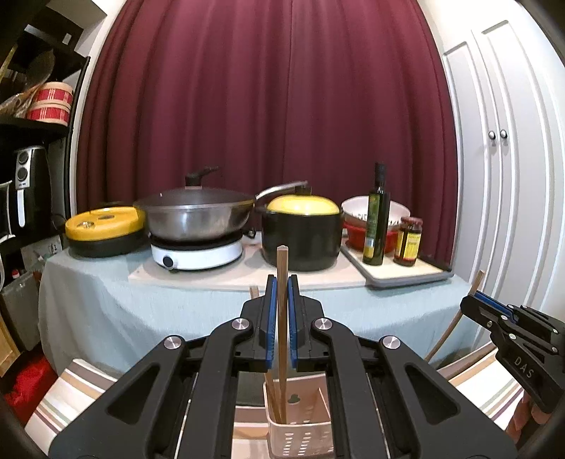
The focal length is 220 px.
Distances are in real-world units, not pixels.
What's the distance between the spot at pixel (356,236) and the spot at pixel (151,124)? 91.7 centimeters.
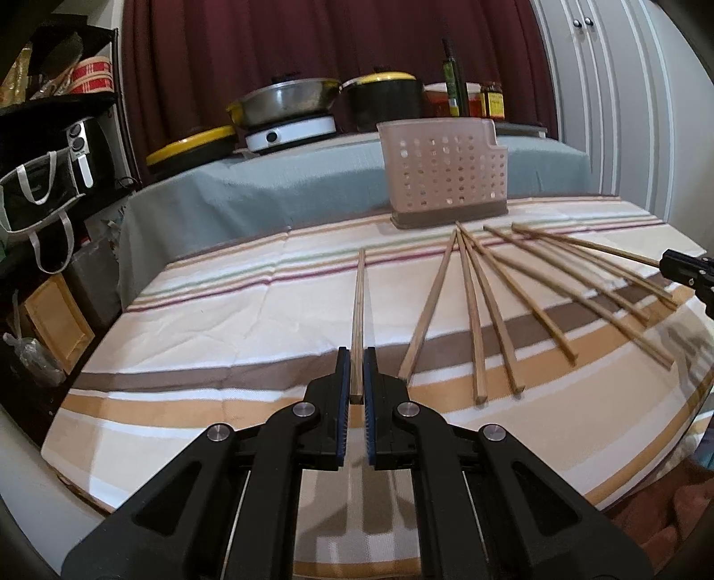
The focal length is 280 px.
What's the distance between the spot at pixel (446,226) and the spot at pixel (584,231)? 21.8 centimeters.
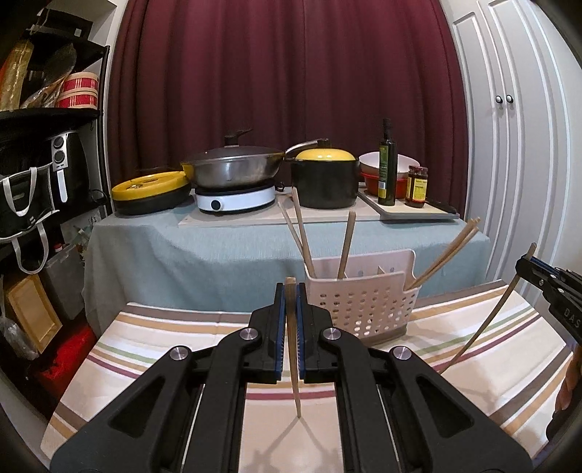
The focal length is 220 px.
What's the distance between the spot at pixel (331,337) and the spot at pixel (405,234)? 55.8 centimeters.
